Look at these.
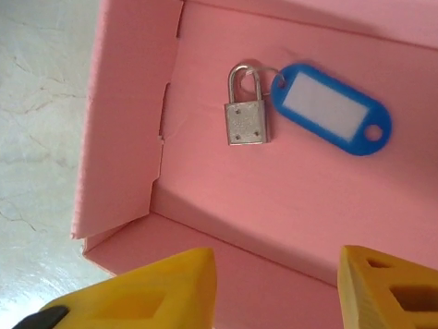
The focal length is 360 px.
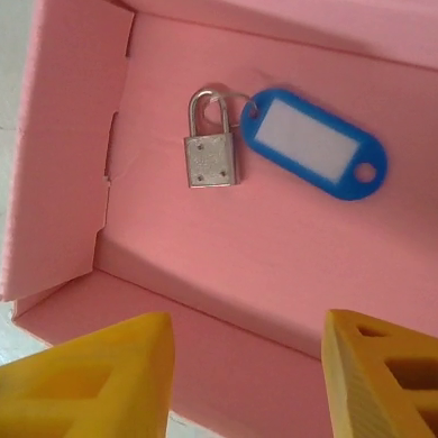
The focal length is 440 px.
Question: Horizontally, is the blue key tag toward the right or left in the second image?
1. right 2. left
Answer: 1

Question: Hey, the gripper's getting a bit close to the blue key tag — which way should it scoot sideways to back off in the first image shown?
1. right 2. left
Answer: 2

